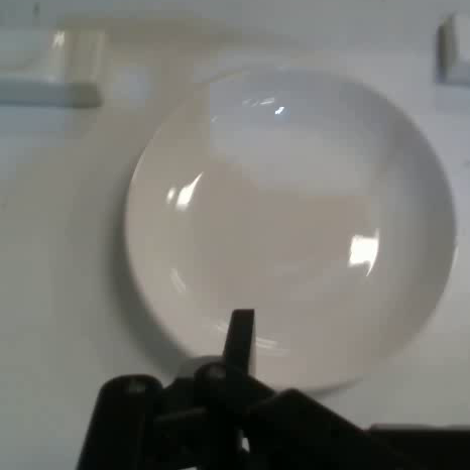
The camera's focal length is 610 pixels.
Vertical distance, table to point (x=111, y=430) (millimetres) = 218
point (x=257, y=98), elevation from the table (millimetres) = 17
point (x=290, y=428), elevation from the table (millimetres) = 223
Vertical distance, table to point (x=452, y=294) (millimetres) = 0
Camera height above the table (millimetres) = 332
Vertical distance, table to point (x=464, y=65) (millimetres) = 20
